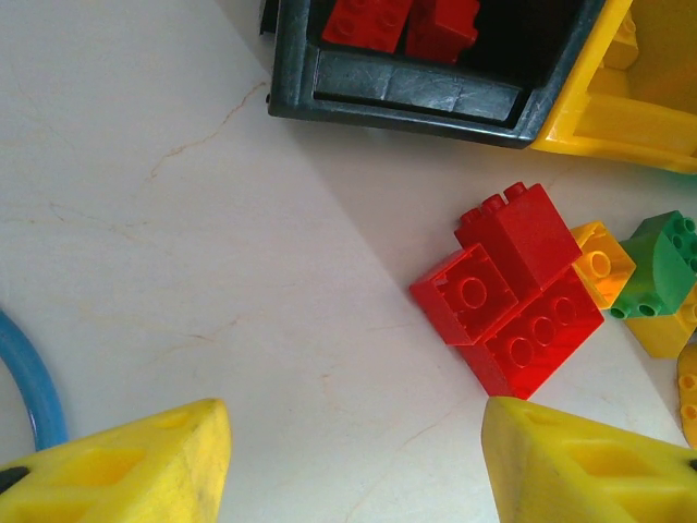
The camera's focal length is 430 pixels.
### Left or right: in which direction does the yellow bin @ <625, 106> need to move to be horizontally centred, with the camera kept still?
Left

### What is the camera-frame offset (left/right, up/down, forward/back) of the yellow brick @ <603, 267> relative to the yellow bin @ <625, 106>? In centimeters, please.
Left: 0.4 cm, down: 7.5 cm, forward: 1.1 cm

